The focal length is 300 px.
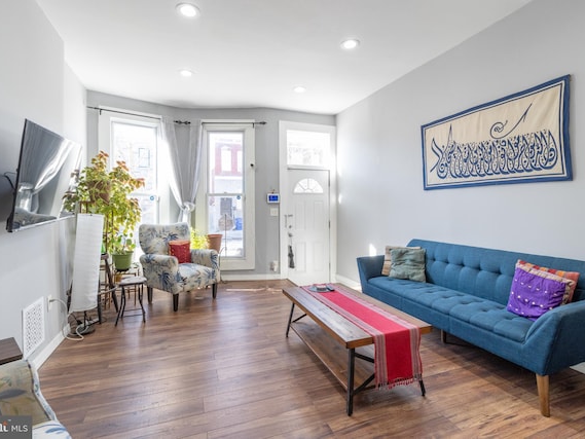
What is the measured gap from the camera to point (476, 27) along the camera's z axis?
8.91 feet

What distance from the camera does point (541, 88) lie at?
7.63 ft

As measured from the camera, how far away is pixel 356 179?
15.3 ft

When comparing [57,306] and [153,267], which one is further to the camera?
[153,267]

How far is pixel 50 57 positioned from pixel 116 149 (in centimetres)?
186

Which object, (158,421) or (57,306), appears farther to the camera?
(57,306)

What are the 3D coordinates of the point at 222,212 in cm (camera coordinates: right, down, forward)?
(-115, -12, 494)

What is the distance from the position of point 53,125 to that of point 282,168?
9.79ft

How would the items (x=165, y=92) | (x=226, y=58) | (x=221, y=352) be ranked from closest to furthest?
(x=221, y=352) → (x=226, y=58) → (x=165, y=92)

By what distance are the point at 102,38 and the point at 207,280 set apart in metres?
2.74

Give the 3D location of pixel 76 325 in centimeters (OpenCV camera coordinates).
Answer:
(-223, 109, 310)

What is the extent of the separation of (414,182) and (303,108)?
227 cm

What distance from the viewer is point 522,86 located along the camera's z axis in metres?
2.48

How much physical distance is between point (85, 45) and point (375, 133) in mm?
3477

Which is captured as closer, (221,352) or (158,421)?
(158,421)

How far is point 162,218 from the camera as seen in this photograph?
4.67 m

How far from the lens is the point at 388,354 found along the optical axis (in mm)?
1856

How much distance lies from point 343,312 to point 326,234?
3006 mm

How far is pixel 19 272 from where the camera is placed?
6.89ft

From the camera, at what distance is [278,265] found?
16.3 feet

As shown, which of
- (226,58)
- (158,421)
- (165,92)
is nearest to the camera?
(158,421)

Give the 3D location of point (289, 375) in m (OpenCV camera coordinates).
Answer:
(-0.02, 1.14, 2.19)

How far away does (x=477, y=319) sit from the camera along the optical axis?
7.11ft
